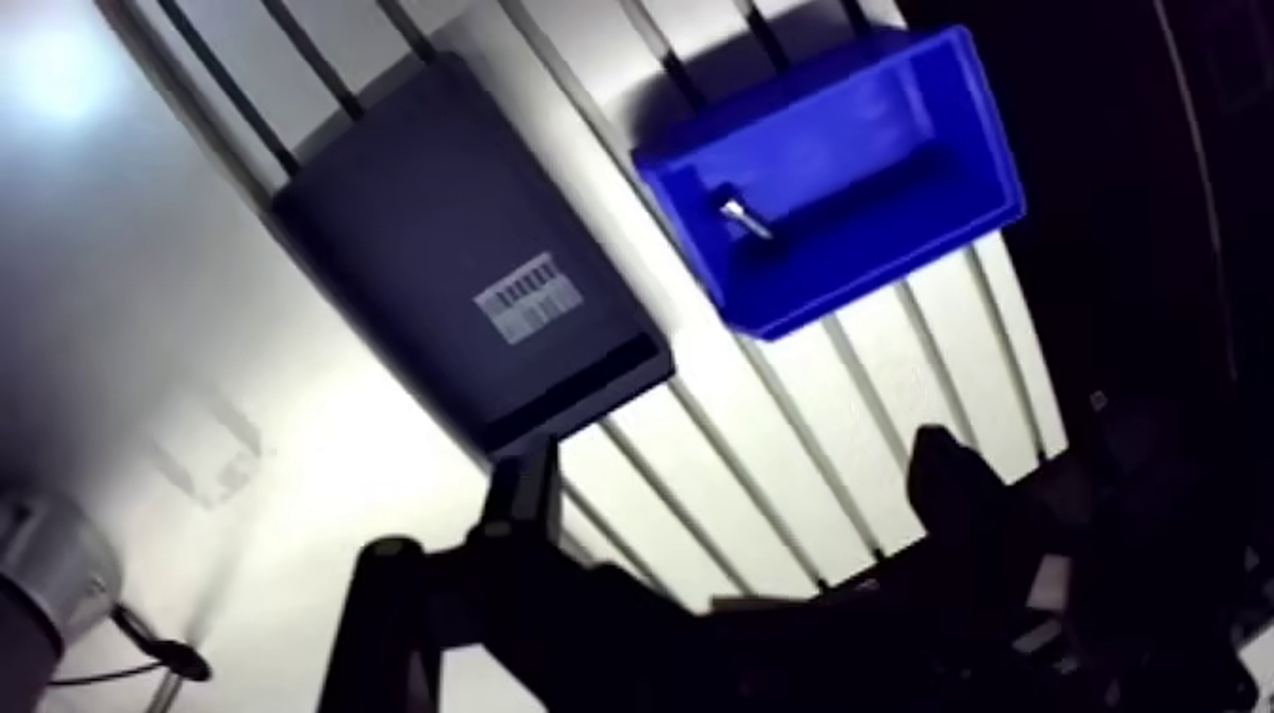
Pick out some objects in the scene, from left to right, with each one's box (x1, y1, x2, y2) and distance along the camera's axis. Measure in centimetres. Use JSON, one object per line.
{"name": "dark gray plastic box", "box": [273, 55, 673, 457], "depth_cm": 38.2}
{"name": "blue plastic bin", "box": [633, 27, 1024, 339], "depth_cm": 38.4}

